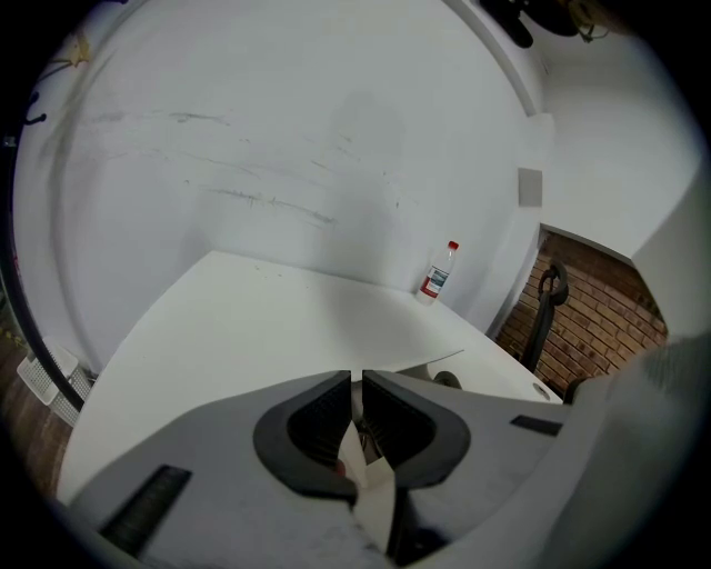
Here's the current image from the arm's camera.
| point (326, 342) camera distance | 232 millimetres |
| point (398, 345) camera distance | 292 millimetres |
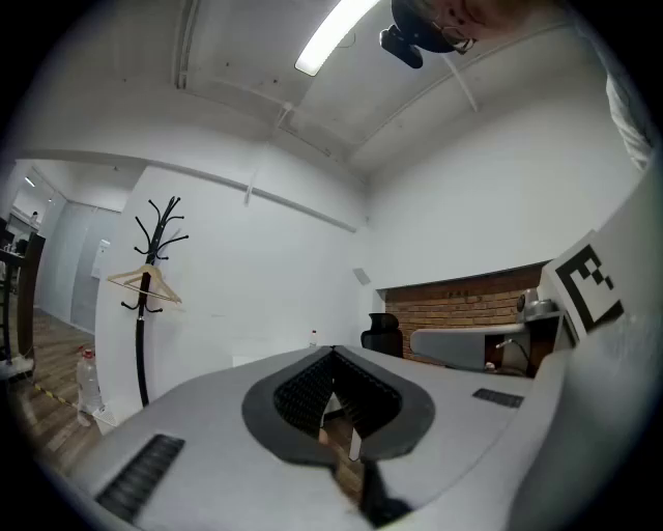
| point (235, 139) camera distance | 1254 millimetres |
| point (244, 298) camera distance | 1137 millimetres |
